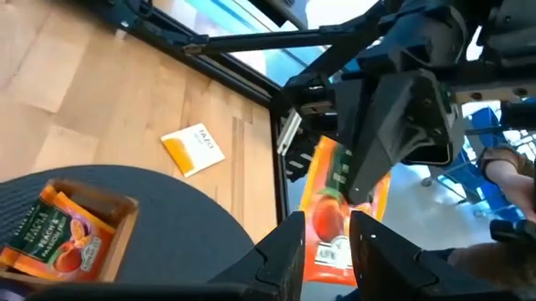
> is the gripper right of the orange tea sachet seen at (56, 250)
yep
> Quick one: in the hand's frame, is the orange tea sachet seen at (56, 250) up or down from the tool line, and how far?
10.0 cm down
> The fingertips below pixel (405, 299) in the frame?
nope
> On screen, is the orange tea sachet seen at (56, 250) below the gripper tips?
yep
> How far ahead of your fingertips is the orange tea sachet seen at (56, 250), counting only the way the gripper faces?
11.9 cm
